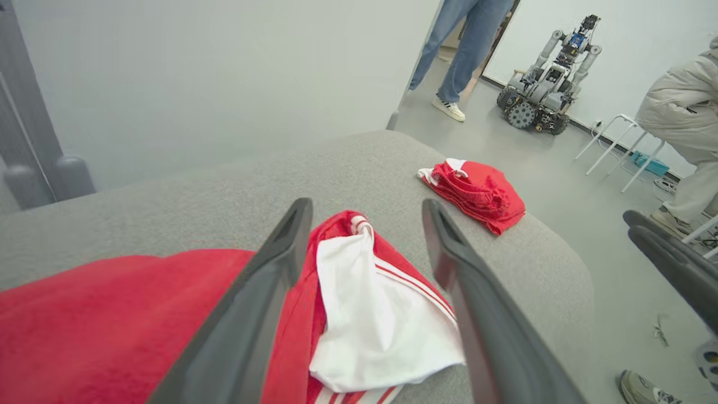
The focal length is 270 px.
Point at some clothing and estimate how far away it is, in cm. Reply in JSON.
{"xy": [101, 323], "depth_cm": 15.5}
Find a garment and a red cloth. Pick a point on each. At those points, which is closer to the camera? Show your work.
Garment: pixel (479, 40), depth ≈ 182.7 cm
Red cloth: pixel (479, 192), depth ≈ 40.7 cm
Compare the depths: 40.7 < 182.7
Closer to the camera: red cloth
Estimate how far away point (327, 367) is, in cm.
18.4
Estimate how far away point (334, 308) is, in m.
0.201
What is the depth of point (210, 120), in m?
0.590
